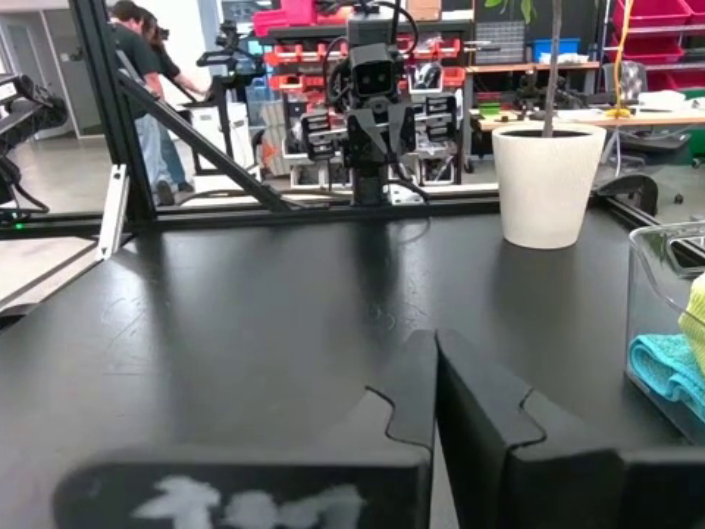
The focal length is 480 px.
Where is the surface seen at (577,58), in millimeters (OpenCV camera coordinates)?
(1823, -1669, 3740)

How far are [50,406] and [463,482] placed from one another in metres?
0.373

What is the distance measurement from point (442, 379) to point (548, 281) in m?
0.451

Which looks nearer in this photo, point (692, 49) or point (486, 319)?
point (486, 319)

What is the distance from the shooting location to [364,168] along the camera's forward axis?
713 mm

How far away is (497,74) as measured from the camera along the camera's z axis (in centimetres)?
347.1

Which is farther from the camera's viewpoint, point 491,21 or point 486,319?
point 491,21

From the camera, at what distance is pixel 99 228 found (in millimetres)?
749

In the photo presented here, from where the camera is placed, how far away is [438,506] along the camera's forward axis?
0.257m

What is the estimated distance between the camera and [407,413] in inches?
2.61

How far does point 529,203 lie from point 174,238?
471mm

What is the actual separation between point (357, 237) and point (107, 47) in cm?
41.8

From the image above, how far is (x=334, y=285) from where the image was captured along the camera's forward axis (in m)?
0.513

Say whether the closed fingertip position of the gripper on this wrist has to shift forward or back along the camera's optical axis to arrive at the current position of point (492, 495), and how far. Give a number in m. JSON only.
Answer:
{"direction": "back", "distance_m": 0.044}

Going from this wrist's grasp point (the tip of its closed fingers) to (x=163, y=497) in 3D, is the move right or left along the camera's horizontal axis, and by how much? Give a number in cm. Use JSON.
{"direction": "left", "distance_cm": 3.3}

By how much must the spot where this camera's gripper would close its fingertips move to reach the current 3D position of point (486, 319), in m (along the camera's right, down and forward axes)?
(0.105, 0.031, 0.323)

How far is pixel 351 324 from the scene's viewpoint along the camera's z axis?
440 mm

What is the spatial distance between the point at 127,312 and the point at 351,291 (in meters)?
0.223

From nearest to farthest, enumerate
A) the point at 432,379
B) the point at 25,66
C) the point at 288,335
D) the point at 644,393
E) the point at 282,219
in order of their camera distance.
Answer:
the point at 432,379
the point at 644,393
the point at 288,335
the point at 282,219
the point at 25,66

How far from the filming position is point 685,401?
0.285 m

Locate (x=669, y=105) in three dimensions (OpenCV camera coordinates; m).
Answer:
(1.599, -0.806, 2.300)

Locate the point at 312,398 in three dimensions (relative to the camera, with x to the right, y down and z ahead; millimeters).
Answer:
(-29, 97, 348)

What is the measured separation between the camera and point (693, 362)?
0.289m

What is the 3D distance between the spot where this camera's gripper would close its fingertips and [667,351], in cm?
27.8

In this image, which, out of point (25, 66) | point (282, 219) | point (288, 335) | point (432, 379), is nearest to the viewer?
point (432, 379)

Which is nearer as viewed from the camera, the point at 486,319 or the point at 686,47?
the point at 486,319

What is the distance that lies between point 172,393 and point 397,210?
1.449ft
